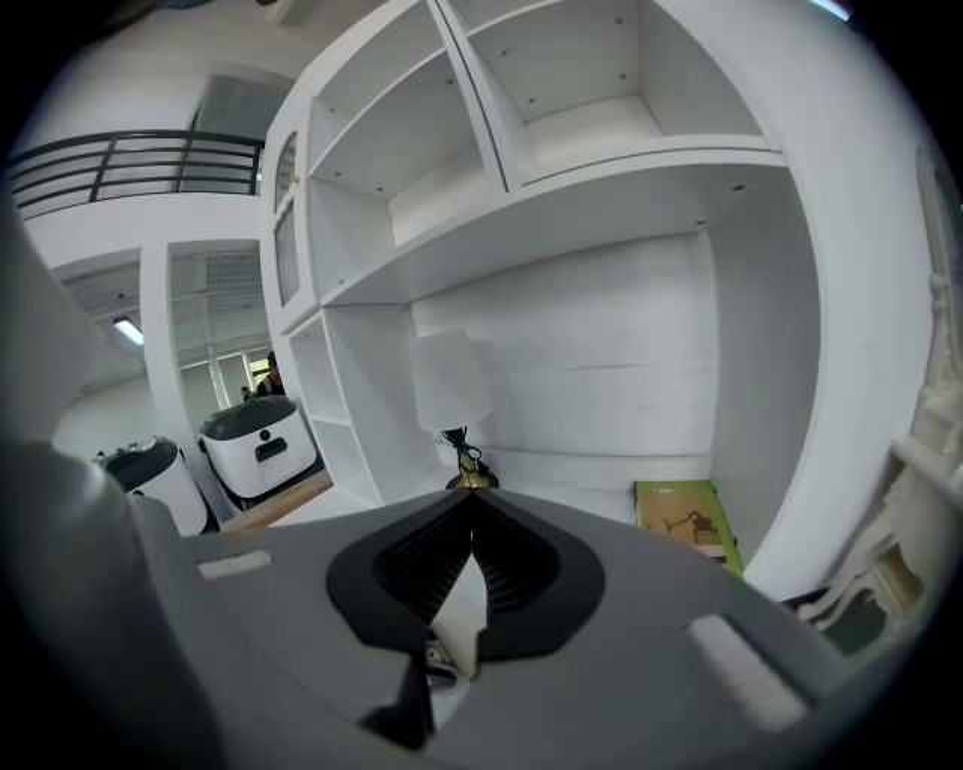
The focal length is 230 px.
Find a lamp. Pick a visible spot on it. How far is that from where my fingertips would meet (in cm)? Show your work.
Where the fingertips would meet: pixel (464, 489), depth ≈ 10.7 cm
Lamp: pixel (452, 394), depth ≈ 39.2 cm
Forward = object depth − fingertip depth = 39.2 − 10.7 = 28.5 cm
Right of the fingertips ≈ -4.0 cm
Down from the fingertips ≈ -3.1 cm
Straight-line distance = √(forward² + right² + down²) = √(28.5² + (-4.0)² + (-3.1)²) = 28.9 cm
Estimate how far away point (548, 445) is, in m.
0.505
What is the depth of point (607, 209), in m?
0.205
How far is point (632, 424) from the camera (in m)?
0.403
